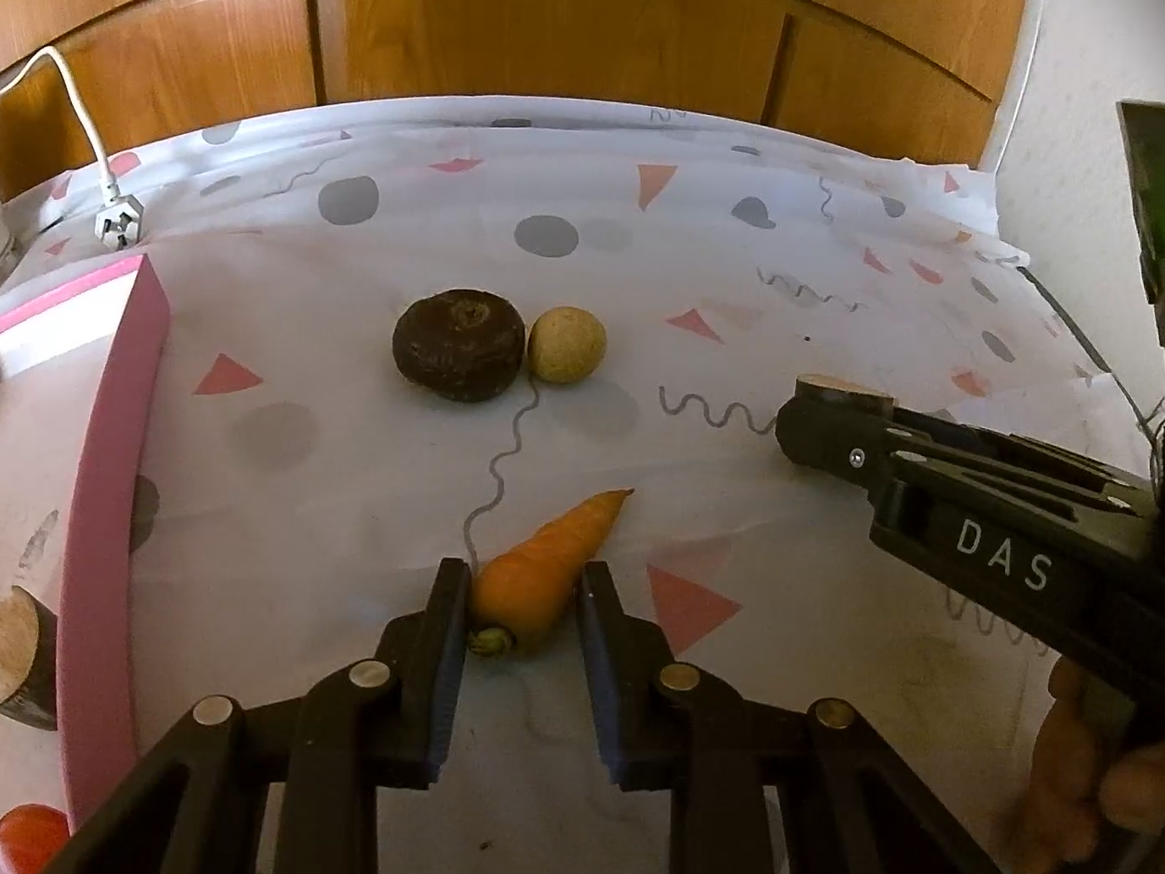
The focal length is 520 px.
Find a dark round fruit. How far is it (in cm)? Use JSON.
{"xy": [461, 340], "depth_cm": 15.4}
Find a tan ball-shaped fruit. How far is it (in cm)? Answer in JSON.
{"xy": [568, 343], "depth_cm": 16.2}
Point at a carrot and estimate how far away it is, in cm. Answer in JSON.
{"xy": [522, 591], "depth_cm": 10.7}
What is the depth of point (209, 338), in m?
0.173
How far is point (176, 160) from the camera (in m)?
0.276
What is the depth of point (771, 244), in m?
0.254
